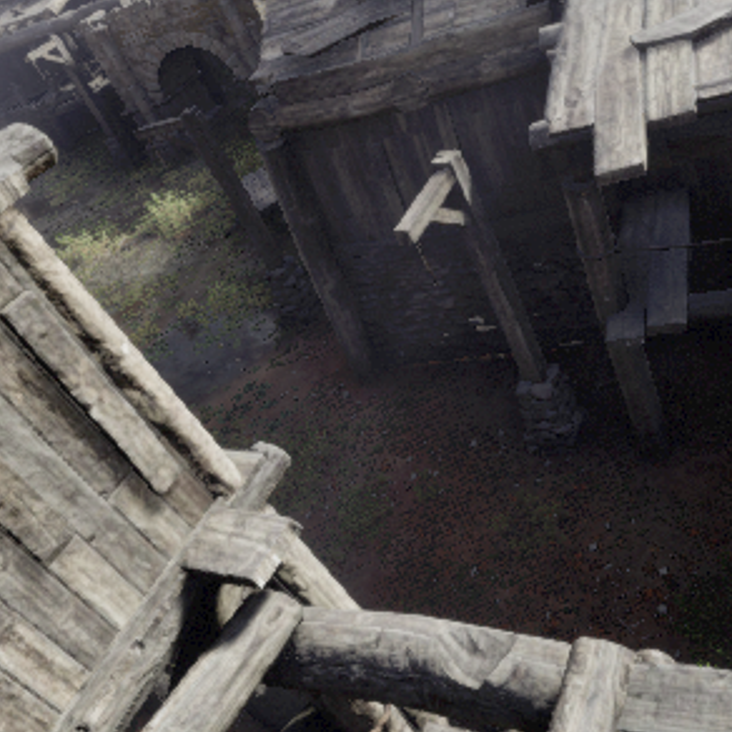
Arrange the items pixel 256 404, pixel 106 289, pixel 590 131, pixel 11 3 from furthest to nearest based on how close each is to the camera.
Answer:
pixel 11 3, pixel 106 289, pixel 256 404, pixel 590 131

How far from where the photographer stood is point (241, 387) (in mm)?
16241

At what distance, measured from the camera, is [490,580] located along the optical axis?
1064 centimetres

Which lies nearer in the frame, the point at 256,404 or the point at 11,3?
the point at 256,404

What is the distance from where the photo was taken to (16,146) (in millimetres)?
4693

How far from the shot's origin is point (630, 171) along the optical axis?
275 inches

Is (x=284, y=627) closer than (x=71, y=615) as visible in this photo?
No

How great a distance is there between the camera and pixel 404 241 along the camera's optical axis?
28.1 ft

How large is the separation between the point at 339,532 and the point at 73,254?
1532 centimetres

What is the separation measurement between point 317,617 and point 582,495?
231 inches

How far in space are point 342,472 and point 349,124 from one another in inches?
208

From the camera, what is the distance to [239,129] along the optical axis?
2722 cm

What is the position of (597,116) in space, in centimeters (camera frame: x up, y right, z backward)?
(250, 232, -751)

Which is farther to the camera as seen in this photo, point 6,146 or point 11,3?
point 11,3

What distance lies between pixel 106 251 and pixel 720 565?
748 inches

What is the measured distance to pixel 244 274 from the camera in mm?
19513

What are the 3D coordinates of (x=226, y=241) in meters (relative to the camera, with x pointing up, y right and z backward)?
(3.34, -3.49, -21.16)

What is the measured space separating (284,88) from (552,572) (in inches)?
298

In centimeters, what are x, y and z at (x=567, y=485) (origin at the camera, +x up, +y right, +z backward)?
(-157, 281, -1115)

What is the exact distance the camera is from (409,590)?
36.7 feet

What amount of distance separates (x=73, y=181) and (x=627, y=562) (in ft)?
80.9

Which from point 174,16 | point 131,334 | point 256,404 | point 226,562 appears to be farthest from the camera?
point 174,16

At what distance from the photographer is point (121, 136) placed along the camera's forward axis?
2763cm
